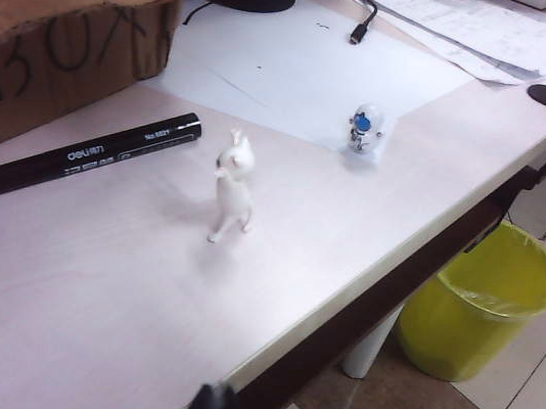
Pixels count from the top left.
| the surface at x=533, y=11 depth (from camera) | 24.3 inches |
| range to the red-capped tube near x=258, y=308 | no red-capped tube visible |
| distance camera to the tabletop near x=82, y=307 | 8.6 inches |
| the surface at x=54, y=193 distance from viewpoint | 10.7 inches |
